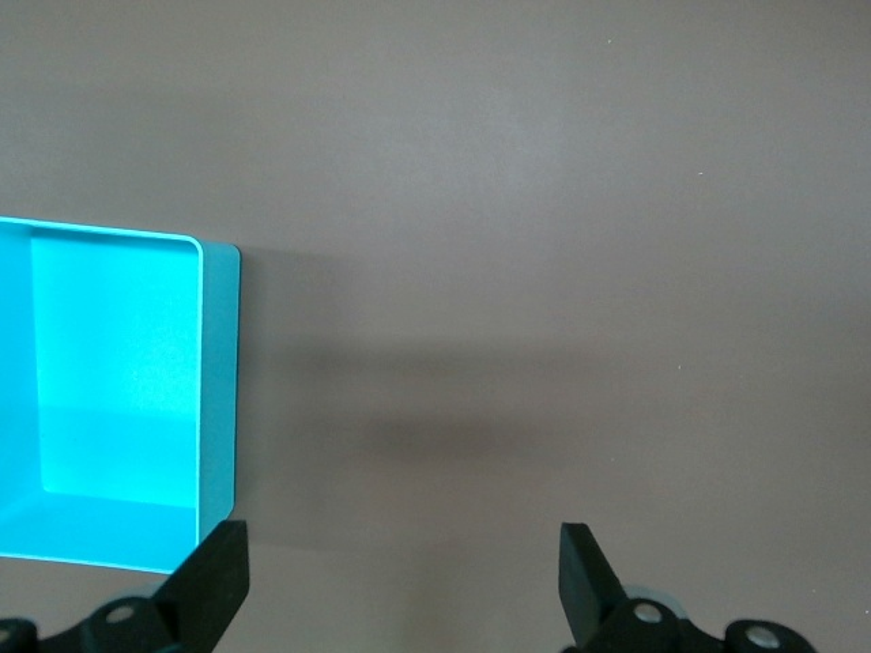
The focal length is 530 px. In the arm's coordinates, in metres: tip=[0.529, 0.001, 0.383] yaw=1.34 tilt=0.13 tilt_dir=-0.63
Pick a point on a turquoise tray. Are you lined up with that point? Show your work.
Turquoise tray: at (219, 395)
Spot straight below the gripper: (448, 314)
Offset right in the picture ≈ -0.224 m
Offset up in the picture ≈ -0.067 m
Picture right, in the arm's axes = (cos(yaw), sin(yaw)) = (cos(1.34), sin(1.34)) = (0.229, 0.973)
Picture up, in the arm's axes = (-sin(yaw), cos(yaw)) = (-0.973, 0.229)
Move = offset right * picture right + offset up * picture up = -0.224 * (0.229, 0.973) + (-0.067) * (-0.973, 0.229) = (0.014, -0.233) m
Goal = tip + move = (0.529, 0.001) + (0.014, -0.233) = (0.543, -0.232) m
Distance to move = sqrt(0.014^2 + (-0.233)^2) = 0.233 m
Lined up (within 0.02 m)? 0.233 >= 0.02, so no
